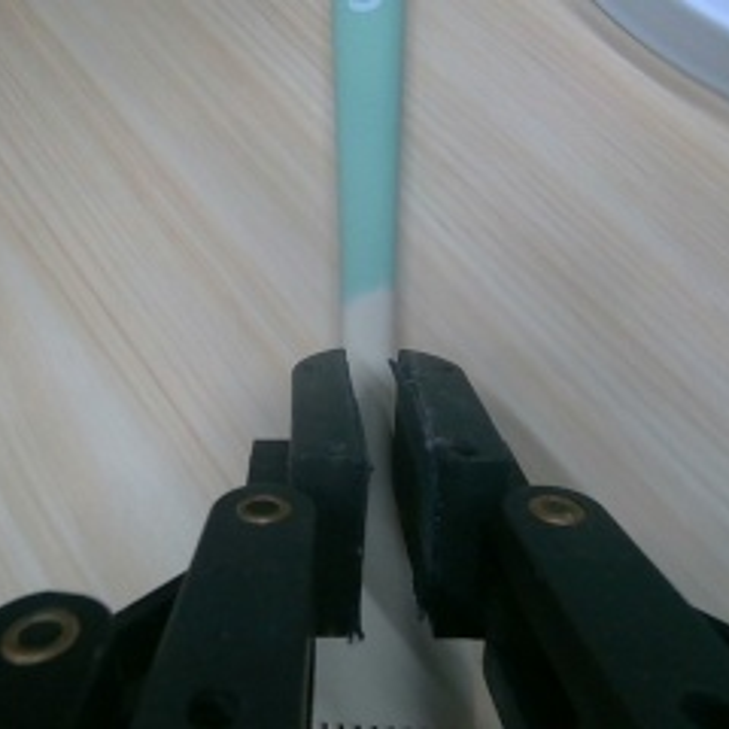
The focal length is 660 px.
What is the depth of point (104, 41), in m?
0.15
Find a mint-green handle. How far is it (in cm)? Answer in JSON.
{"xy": [375, 116], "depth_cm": 13.2}
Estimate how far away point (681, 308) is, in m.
0.11
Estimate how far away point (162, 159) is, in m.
0.14
